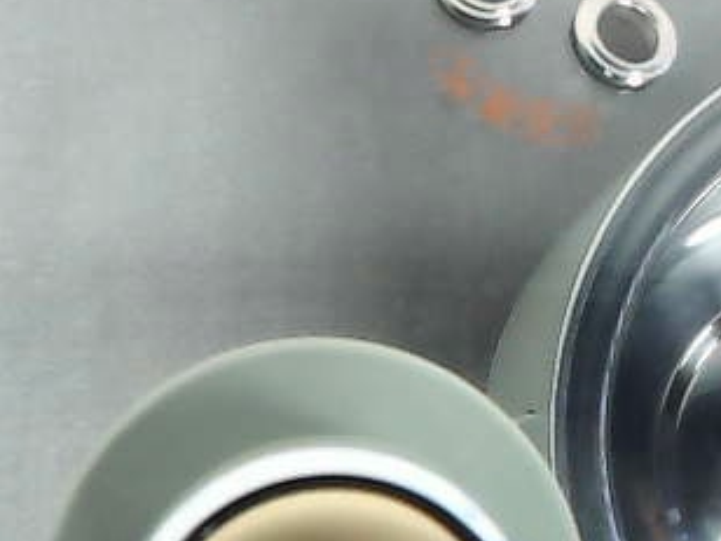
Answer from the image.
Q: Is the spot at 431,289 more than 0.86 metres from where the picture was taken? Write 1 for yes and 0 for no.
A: 0
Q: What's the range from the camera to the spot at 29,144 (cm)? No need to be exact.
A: 44 centimetres
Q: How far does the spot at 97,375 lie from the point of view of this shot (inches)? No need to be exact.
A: 17 inches
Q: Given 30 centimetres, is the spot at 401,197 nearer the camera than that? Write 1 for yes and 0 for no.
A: 0
